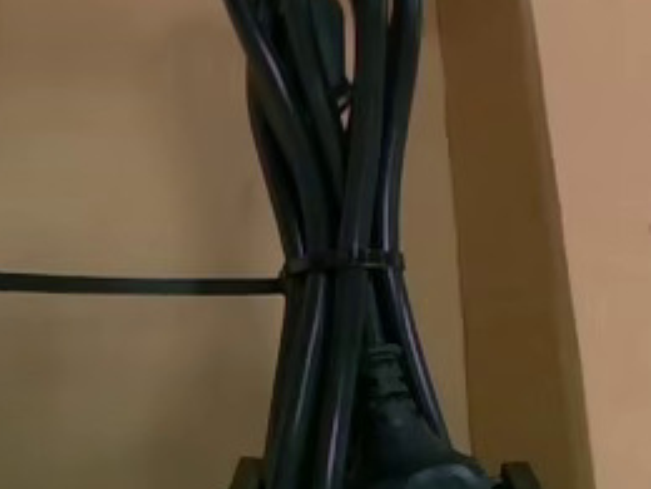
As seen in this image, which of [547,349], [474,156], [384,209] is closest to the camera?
[384,209]

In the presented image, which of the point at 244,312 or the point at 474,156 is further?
the point at 474,156

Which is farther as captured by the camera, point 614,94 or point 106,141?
point 614,94

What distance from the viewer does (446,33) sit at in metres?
0.388

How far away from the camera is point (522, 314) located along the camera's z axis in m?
0.331

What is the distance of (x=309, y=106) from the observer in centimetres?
16.5

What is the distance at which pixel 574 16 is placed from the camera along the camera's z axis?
36.3 cm

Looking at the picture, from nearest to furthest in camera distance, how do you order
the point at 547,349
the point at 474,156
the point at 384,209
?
the point at 384,209
the point at 547,349
the point at 474,156

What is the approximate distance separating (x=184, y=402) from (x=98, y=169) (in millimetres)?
78

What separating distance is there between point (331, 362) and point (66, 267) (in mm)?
172

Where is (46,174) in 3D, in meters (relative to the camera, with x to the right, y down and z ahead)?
(-0.088, -0.022, 0.309)

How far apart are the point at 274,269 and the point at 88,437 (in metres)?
0.080

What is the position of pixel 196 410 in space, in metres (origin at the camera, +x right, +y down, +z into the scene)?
(-0.039, 0.050, 0.308)

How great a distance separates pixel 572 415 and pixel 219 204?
0.130 meters

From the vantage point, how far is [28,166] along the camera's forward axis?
12.09 inches

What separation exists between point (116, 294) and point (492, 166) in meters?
0.140

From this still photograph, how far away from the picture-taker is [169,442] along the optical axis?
30.2 centimetres

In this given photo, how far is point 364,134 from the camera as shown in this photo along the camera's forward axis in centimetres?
16.1

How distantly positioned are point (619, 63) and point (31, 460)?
0.827 ft

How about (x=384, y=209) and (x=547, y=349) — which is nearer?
(x=384, y=209)

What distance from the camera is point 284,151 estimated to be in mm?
166

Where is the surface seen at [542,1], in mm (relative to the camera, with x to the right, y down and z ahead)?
(80, -89, 352)

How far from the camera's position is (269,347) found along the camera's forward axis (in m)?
0.323
